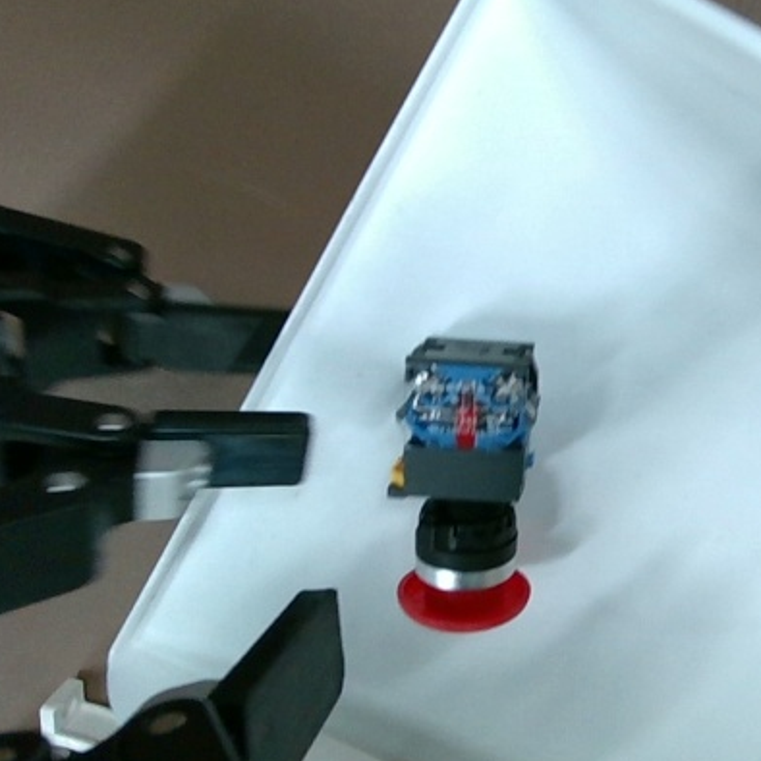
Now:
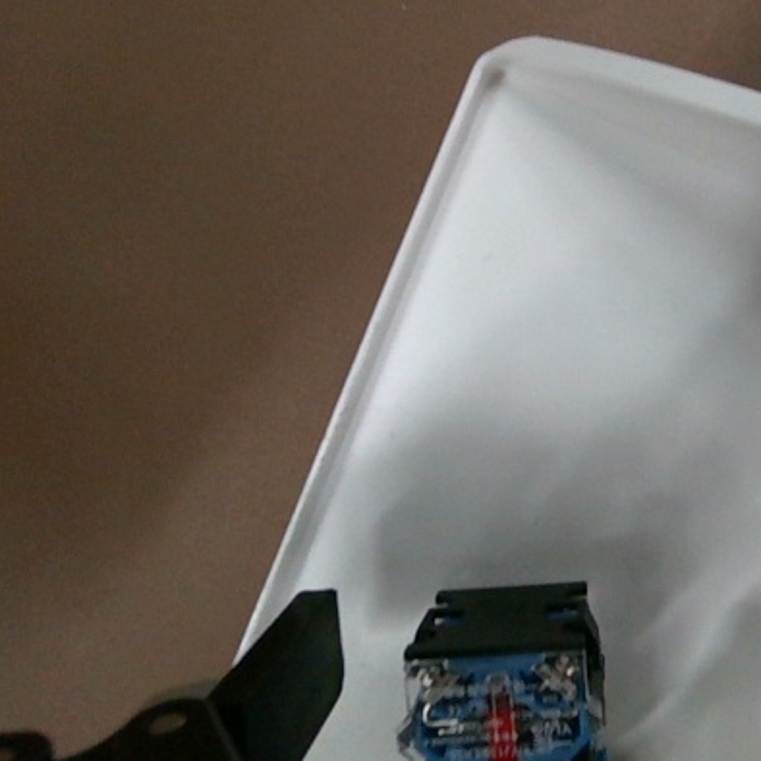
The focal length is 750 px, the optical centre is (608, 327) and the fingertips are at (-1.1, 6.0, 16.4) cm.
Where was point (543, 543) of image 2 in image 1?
[508, 318]
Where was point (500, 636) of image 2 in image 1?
[472, 357]
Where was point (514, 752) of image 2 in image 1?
[473, 432]
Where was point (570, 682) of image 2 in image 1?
[516, 392]
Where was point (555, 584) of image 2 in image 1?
[512, 342]
